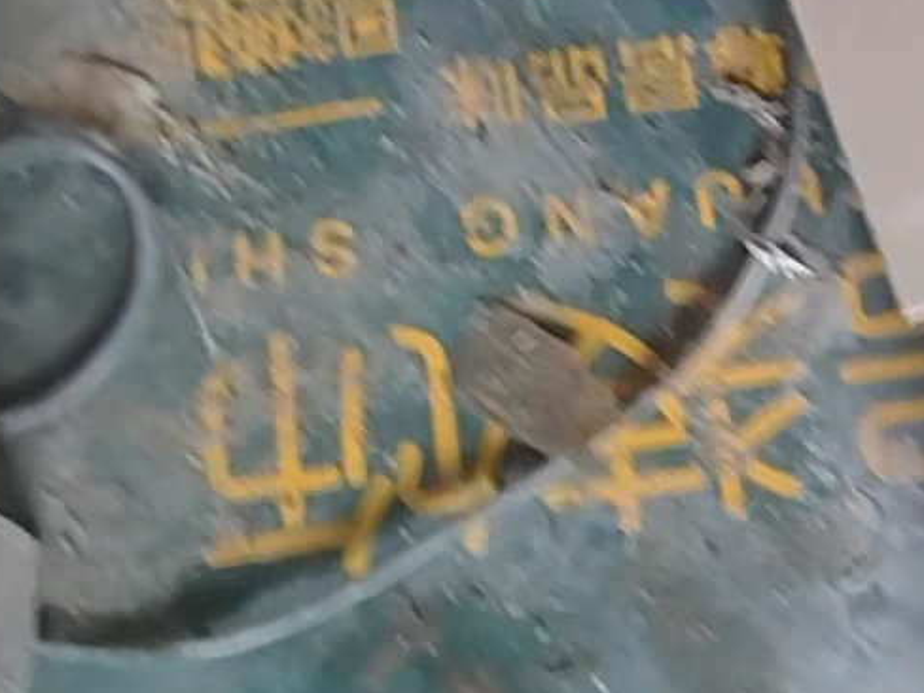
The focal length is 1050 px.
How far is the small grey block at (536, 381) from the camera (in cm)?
41.6
